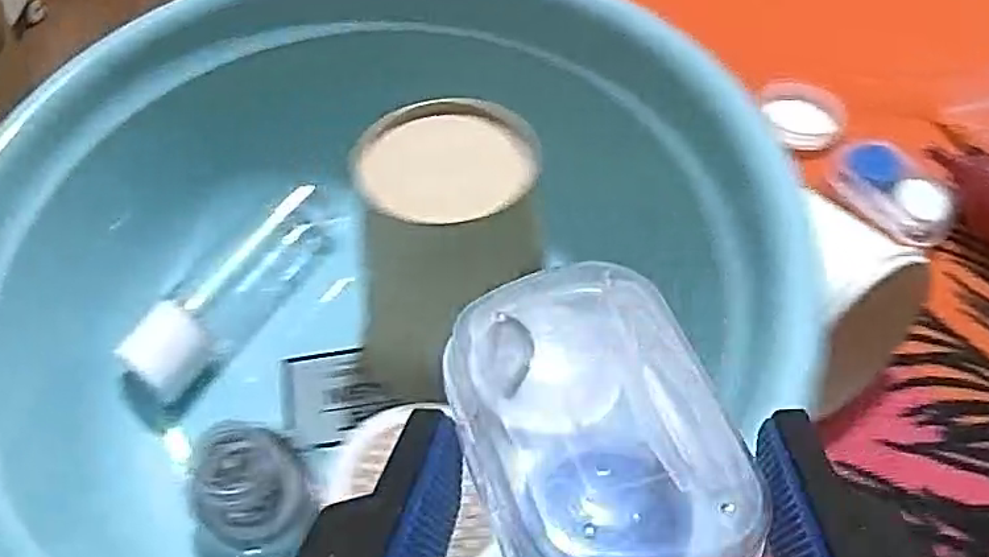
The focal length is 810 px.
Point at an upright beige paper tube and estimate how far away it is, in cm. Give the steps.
Pixel: (449, 262)
Edges: (362, 253), (543, 246)
Size in the image = √((543 − 362)² + (253 − 246)²) = 181 px
Physical size ≈ 5.5 cm
Depth = focal length × physical size ÷ size in the image = 810 × 5.5 ÷ 181 = 24.6 cm
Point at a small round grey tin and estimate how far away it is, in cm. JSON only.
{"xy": [241, 479], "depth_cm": 22.8}
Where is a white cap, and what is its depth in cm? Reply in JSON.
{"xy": [164, 351], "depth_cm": 25.2}
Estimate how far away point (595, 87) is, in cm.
28.2
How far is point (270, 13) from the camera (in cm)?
28.5
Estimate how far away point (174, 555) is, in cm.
22.3
